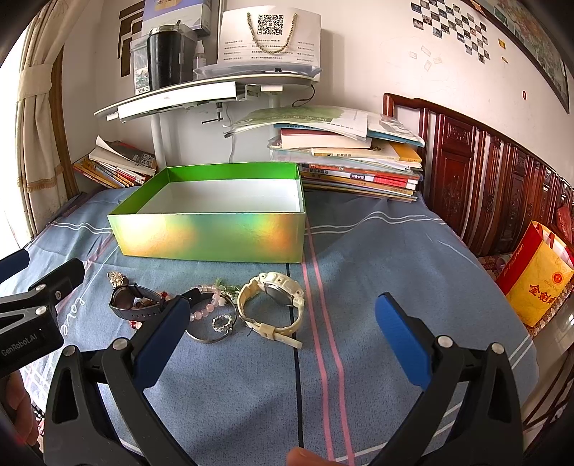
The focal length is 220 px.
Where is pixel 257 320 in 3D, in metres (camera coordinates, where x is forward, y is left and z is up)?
(0.208, 0.027, -0.088)

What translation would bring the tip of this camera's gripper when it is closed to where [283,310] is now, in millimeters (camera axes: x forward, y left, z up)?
(89, 1, -44)

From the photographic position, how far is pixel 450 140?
21.81 inches

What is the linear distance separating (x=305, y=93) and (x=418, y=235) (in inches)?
17.11

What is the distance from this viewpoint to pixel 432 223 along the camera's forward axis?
0.358 meters

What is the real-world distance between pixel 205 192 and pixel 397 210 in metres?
0.386

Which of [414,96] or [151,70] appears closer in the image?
[151,70]

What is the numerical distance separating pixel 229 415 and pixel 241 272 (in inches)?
6.67

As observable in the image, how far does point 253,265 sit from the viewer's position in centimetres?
27.5

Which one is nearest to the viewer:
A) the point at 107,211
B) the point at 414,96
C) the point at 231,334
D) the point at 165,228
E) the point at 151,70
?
the point at 231,334

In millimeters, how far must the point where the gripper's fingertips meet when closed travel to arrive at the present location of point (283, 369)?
87

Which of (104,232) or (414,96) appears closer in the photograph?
(104,232)

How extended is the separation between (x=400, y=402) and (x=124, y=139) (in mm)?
915

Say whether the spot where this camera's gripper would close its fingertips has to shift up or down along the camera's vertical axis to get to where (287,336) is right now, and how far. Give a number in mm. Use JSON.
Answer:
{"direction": "down", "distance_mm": 58}

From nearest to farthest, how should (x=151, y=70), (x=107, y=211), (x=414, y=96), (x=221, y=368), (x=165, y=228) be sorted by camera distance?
(x=221, y=368)
(x=165, y=228)
(x=151, y=70)
(x=107, y=211)
(x=414, y=96)

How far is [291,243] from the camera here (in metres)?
0.258

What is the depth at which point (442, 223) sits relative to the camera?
0.372 m

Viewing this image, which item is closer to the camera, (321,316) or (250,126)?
(321,316)

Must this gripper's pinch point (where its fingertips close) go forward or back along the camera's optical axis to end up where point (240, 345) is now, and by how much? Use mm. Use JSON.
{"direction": "forward", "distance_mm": 53}

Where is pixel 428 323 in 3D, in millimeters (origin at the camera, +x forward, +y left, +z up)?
(188, -158, -100)

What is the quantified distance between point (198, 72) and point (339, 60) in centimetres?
40.5

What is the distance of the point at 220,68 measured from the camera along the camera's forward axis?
31.4cm

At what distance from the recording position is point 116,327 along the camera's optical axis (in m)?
0.178

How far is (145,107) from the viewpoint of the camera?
29.1 centimetres

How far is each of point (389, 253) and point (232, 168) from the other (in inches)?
12.35

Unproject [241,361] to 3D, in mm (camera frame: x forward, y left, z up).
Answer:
(168, 37, -113)

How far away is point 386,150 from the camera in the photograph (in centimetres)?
38.8
